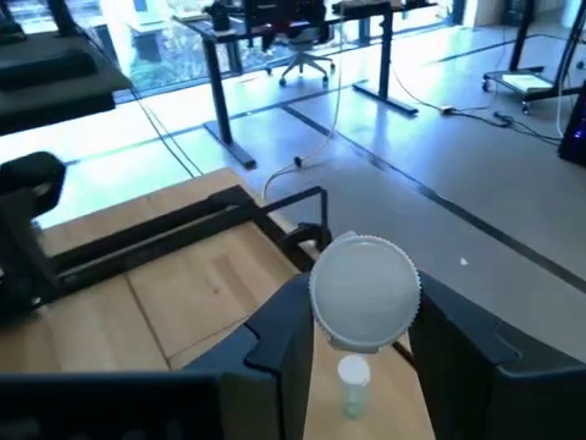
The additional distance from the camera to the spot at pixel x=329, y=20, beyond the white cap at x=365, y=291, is 2.1 metres.
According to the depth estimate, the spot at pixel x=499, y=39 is 4.3 metres from the camera.
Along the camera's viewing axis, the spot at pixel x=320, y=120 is 3.0 metres out.
